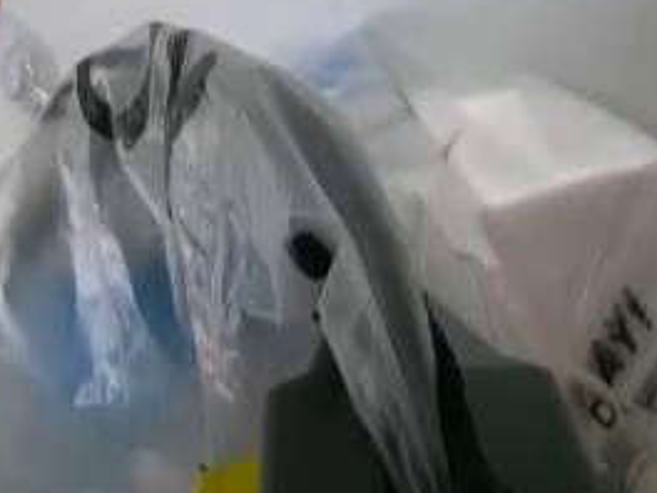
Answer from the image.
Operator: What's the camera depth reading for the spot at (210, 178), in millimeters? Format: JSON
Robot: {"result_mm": 145}
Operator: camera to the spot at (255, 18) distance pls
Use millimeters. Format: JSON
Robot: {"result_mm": 428}
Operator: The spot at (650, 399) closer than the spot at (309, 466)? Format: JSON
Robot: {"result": false}
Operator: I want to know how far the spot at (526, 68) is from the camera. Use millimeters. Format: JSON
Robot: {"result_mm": 397}
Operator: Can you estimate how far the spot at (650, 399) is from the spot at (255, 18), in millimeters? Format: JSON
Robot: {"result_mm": 238}
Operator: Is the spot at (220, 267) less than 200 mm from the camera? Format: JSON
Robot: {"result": true}
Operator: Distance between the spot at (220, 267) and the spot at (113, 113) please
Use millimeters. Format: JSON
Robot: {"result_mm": 33}
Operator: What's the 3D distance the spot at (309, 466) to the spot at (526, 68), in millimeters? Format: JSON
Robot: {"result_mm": 317}
